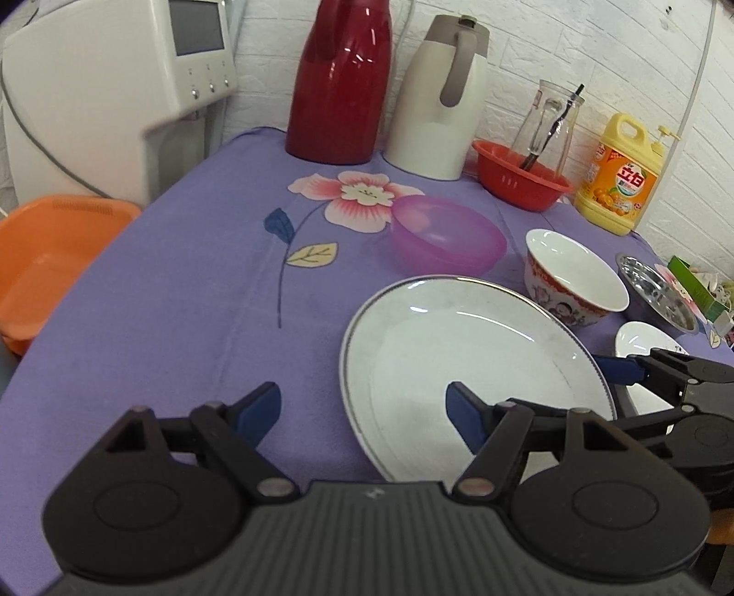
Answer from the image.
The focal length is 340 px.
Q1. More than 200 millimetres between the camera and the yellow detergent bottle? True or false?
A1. True.

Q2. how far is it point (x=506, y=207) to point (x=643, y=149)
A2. 352 millimetres.

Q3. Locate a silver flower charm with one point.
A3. Can't see any silver flower charm.

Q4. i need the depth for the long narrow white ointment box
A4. No long narrow white ointment box visible.

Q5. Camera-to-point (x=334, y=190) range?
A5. 373 millimetres.

